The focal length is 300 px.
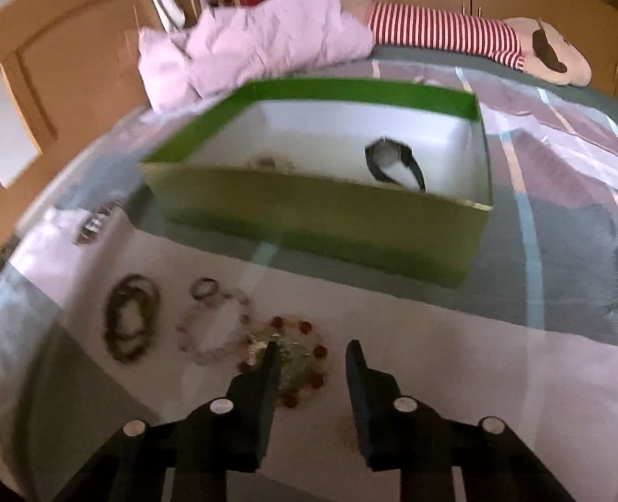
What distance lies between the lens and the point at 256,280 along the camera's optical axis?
211mm

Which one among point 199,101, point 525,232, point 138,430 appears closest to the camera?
point 138,430

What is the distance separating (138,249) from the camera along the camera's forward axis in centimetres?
25.5

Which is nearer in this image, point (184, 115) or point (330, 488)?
point (330, 488)

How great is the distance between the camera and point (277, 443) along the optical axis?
135 mm

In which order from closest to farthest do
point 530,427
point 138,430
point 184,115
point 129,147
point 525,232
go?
point 138,430, point 530,427, point 525,232, point 129,147, point 184,115

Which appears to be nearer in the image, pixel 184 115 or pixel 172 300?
pixel 172 300

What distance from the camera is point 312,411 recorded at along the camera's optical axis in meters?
0.146

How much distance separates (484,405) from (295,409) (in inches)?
4.31

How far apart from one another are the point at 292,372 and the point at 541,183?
12.23 inches

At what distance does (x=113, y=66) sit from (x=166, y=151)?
1.672 ft

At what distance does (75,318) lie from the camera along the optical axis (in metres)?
0.198

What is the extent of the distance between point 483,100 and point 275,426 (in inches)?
22.06

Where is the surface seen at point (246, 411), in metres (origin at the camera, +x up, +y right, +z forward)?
(-0.045, -0.018, 0.073)

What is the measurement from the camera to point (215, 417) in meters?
0.067

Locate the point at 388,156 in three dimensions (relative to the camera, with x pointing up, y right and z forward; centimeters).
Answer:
(9.3, 7.7, 27.1)

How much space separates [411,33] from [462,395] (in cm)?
100.2

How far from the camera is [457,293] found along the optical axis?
180 mm

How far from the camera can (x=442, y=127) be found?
0.286 m

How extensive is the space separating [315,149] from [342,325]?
0.211 m

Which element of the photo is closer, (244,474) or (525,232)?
(244,474)

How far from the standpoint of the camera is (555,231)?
0.653 feet

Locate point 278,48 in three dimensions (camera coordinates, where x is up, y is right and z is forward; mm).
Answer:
(431, -66, 518)
